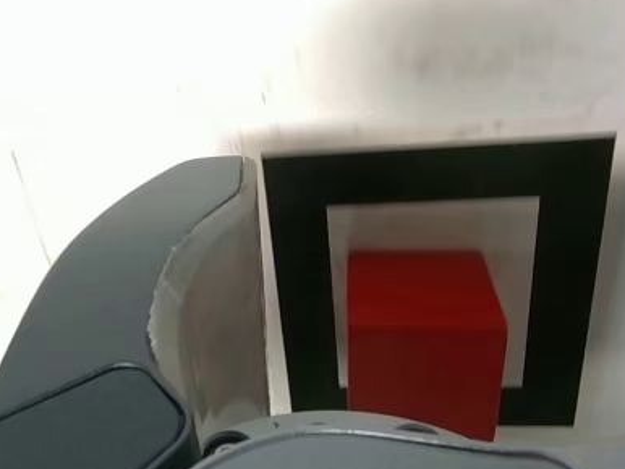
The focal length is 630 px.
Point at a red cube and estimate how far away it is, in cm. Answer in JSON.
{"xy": [425, 311], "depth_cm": 16.6}
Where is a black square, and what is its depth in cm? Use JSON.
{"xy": [565, 173], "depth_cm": 17.7}
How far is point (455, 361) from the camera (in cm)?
16.3
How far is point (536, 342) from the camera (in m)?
0.203
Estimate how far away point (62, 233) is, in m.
0.211
